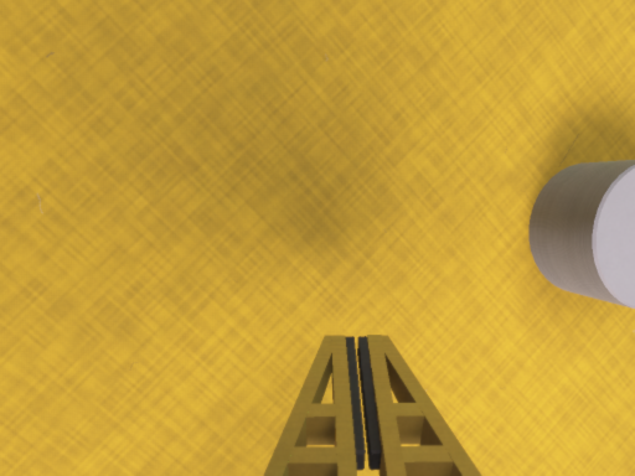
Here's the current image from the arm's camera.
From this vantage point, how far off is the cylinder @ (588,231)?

It's roughly 145 millimeters from the lens.

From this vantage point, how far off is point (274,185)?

It's roughly 149 millimeters from the lens.

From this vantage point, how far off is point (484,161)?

It's roughly 165 millimeters from the lens.

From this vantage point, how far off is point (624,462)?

It's roughly 189 millimeters from the lens.

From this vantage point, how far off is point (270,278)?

It's roughly 151 millimeters from the lens.

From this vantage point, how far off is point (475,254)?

It's roughly 167 millimeters from the lens.

